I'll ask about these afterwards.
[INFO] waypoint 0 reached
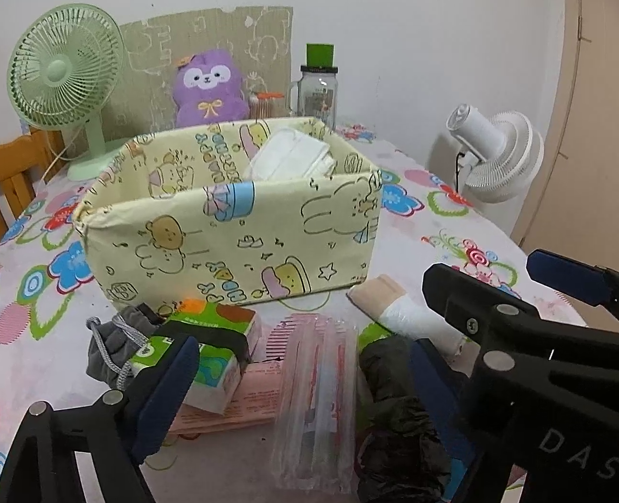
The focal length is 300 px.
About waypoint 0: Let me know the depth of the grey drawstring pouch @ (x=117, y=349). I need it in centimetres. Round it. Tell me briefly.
Its depth is about 14 cm.
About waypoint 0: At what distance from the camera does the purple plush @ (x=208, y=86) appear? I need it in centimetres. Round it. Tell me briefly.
Around 45 cm.
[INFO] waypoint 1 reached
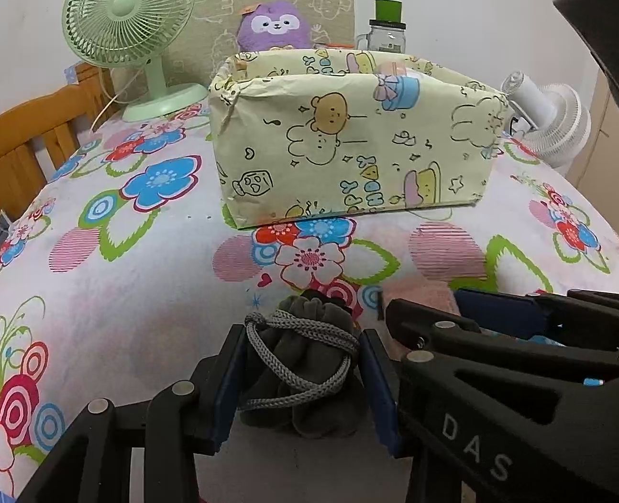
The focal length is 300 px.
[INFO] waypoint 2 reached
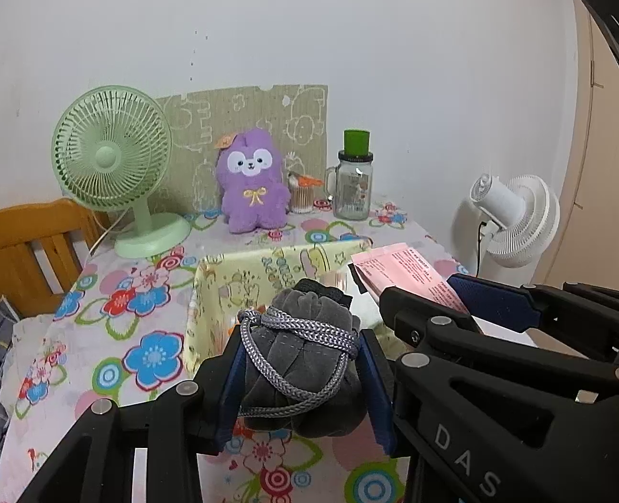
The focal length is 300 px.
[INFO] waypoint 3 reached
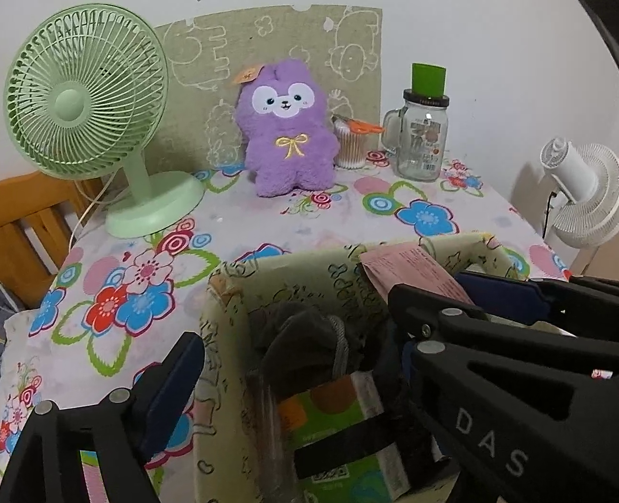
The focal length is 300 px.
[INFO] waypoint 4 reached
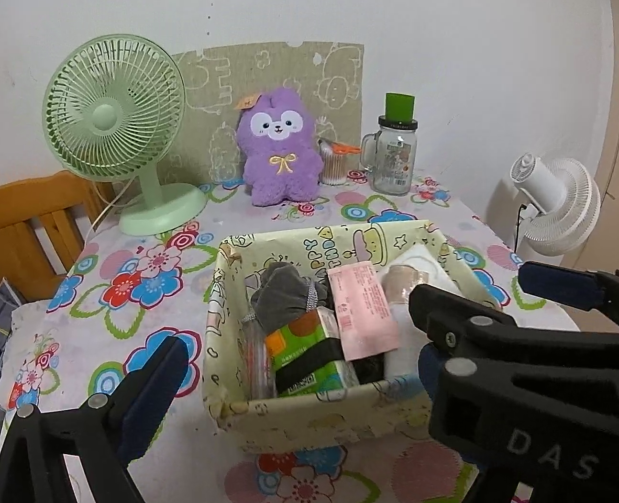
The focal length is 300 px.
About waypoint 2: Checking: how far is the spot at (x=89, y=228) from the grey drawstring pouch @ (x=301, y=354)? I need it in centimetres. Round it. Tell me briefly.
71 cm or so.
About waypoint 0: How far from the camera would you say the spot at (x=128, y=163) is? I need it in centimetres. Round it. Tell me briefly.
22 cm.
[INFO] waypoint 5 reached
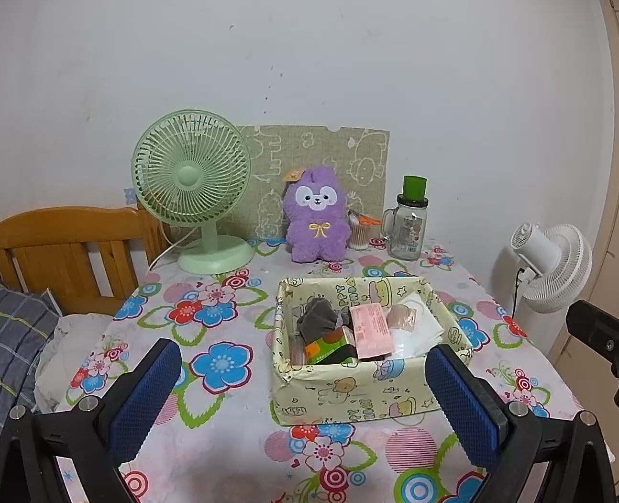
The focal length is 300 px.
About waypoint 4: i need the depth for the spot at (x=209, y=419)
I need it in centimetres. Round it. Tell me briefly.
It's about 20 cm away.
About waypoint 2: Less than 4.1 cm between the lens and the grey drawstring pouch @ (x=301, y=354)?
no
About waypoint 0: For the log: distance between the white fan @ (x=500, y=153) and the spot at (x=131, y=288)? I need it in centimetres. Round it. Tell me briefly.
They're about 81 cm apart.
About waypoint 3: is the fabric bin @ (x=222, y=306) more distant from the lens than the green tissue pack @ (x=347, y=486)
yes
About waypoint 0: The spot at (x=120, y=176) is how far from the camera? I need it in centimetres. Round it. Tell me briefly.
The camera is 20 cm from the spot at (x=120, y=176).
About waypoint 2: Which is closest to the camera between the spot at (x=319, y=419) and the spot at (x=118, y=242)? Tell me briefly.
The nearer one is the spot at (x=319, y=419).
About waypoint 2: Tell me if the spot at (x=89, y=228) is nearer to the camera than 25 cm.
no
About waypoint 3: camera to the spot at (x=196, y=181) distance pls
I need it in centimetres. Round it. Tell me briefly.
The depth is 44 cm.
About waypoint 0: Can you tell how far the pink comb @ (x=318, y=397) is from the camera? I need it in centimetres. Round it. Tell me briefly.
Close to 14 cm.
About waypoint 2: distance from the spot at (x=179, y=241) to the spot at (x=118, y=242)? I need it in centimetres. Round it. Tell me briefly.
That's roughly 13 cm.
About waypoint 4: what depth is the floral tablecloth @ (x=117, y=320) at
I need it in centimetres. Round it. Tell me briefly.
I'd say 28 cm.
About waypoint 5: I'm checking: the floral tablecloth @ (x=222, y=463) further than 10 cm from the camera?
yes
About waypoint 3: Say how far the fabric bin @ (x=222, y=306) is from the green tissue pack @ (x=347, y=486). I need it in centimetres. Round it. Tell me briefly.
Roughly 12 cm.
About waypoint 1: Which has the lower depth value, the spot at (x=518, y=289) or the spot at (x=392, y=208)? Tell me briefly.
The spot at (x=518, y=289) is closest.
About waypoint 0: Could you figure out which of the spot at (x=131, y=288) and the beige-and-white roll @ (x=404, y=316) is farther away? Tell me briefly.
The beige-and-white roll @ (x=404, y=316) is farther.
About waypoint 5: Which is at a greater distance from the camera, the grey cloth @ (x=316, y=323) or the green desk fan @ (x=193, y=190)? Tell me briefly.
Looks like the green desk fan.
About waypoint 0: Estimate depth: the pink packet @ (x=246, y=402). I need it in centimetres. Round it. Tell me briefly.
It's about 15 cm away.
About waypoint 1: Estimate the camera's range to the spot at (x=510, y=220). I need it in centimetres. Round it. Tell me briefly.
I'd say 20 cm.
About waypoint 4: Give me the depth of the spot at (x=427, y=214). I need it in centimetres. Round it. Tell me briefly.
47 cm, roughly.
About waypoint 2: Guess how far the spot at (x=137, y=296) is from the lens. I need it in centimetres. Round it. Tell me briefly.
40 cm or so.
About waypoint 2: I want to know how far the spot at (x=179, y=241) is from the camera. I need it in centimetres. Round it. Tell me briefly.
It's about 54 cm away.
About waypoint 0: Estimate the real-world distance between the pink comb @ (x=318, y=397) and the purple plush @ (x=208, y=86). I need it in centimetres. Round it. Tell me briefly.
That's roughly 53 cm.
